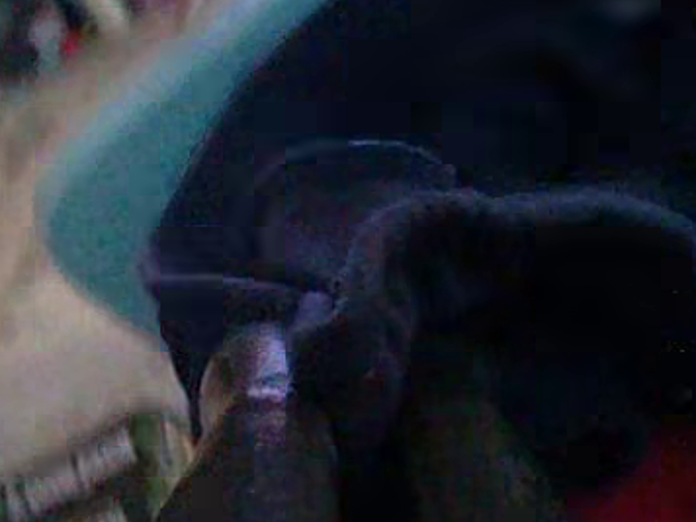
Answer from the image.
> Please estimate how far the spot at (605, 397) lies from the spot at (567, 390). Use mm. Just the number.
6
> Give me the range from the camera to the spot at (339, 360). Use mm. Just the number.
71
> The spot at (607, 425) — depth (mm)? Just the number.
94
